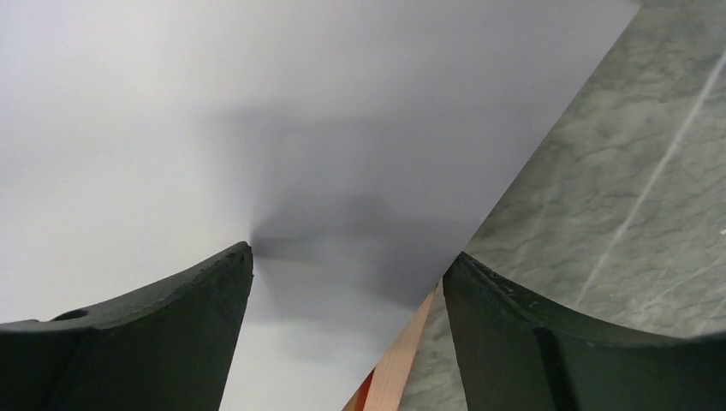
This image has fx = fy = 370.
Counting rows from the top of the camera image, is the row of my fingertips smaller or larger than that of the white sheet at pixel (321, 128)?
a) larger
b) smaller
a)
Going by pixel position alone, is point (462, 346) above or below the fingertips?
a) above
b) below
b)
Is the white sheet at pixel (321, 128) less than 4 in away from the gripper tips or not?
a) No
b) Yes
b)
